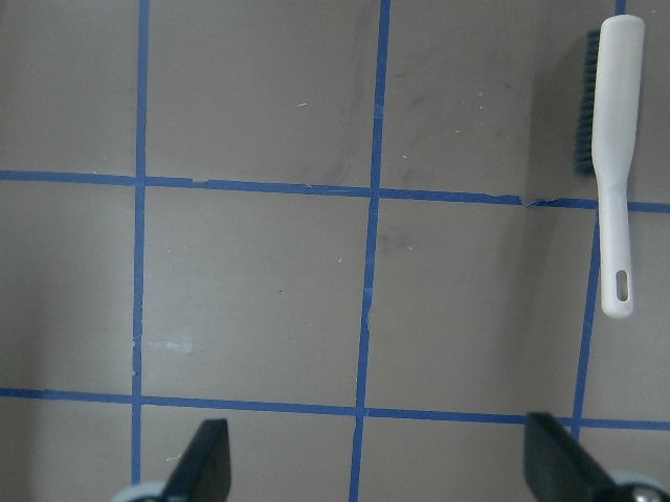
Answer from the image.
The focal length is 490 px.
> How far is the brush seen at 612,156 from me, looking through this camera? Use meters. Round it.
0.45 meters.
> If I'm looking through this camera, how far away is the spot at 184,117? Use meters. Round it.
0.50 meters.
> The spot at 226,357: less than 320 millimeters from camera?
No.
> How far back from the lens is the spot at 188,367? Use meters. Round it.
0.53 meters.
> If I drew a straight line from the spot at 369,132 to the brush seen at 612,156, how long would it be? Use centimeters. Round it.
23 centimeters.
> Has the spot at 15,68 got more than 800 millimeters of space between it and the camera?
No.
